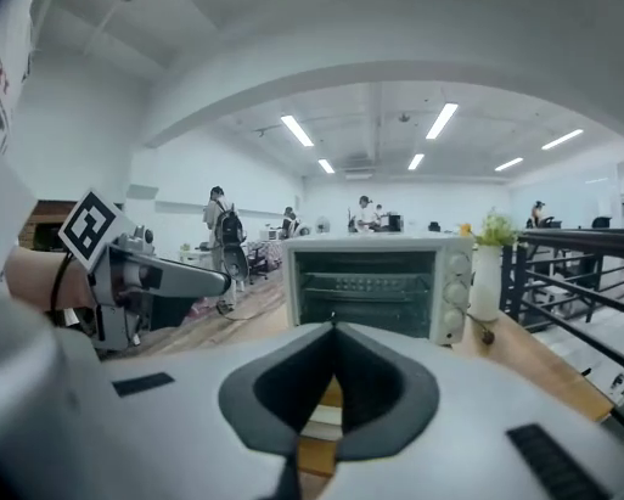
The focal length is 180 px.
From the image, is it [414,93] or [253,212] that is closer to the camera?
[414,93]

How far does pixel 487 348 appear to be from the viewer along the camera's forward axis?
296 millimetres

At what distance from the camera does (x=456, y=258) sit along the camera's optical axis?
0.976 ft

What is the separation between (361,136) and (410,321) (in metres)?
4.85

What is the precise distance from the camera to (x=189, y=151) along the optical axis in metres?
2.58

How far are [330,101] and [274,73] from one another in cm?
237.2

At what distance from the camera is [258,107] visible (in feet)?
9.45

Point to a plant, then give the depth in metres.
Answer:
(487, 279), 0.396 metres

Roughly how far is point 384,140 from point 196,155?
14.690ft

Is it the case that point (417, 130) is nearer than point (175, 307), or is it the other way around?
point (175, 307)

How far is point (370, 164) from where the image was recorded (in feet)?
16.75

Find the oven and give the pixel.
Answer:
(372,284)

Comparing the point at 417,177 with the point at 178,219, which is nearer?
the point at 178,219

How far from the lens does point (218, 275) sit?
0.624 feet

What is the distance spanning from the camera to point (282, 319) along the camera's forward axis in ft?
1.97

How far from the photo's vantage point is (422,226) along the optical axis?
15.633ft

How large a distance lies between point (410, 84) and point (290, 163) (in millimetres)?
4019

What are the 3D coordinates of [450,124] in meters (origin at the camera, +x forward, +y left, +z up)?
(2.909, -3.144, 2.880)

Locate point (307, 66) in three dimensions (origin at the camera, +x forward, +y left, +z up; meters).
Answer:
(0.935, 0.081, 1.283)
